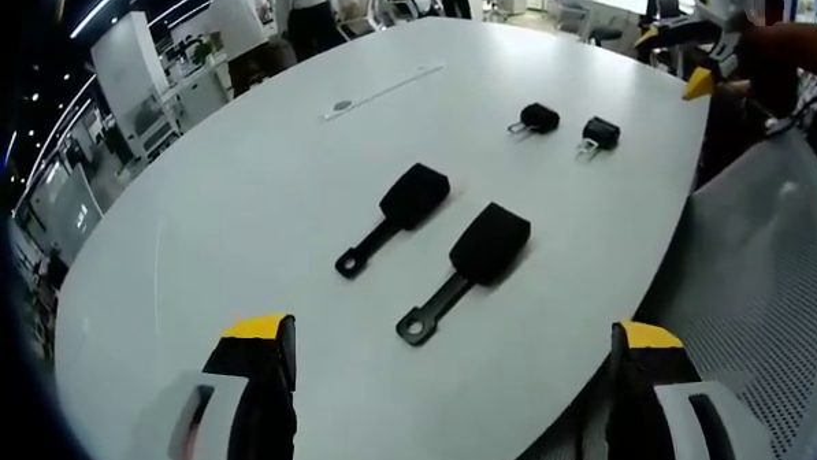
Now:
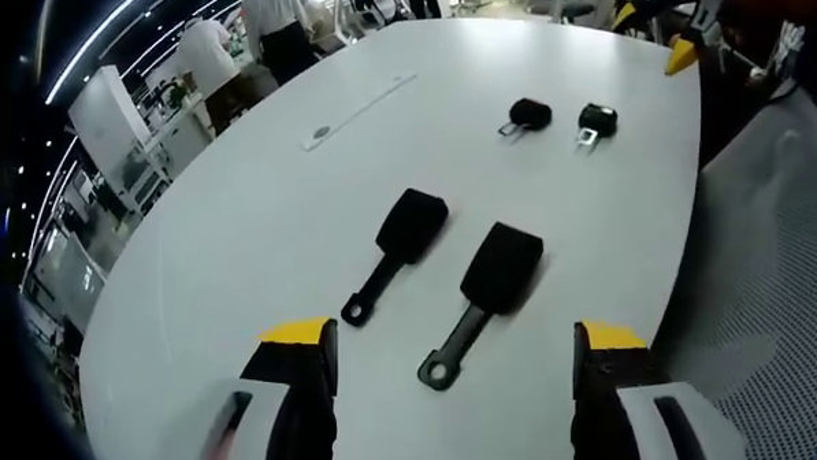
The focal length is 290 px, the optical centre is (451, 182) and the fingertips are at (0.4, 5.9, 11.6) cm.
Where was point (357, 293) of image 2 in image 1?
[354, 248]
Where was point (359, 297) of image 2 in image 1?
[355, 252]
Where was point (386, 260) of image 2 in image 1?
[386, 223]
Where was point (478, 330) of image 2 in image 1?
[459, 296]
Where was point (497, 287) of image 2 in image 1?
[482, 260]
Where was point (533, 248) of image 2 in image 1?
[521, 230]
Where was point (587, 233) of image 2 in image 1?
[574, 228]
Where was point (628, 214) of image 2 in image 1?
[615, 218]
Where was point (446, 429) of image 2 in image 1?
[414, 386]
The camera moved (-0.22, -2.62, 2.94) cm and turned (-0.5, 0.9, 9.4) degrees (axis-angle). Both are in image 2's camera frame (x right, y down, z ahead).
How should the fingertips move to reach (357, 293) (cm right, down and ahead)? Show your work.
Same point in image 1: (354, 248)
Lens distortion: too large to triangulate
Estimated depth: about 26.7 cm
Right of the camera: about -9.4 cm
Down from the camera: about 11.2 cm
From the fingertips = (right, down, depth) - fingertips = (-9.4, 11.2, 26.7) - (0.4, 5.9, 11.6) = (-9.8, 5.3, 15.1) cm
Would closing now pinch that exact spot? no
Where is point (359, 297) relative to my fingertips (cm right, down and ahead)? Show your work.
Same point in image 1: (355, 252)
Lens distortion: too large to triangulate
Estimated depth: about 26.4 cm
Right of the camera: about -9.2 cm
Down from the camera: about 11.6 cm
From the fingertips = (right, down, depth) - fingertips = (-9.2, 11.6, 26.4) - (0.4, 5.9, 11.6) = (-9.6, 5.7, 14.8) cm
Would closing now pinch that exact spot? no
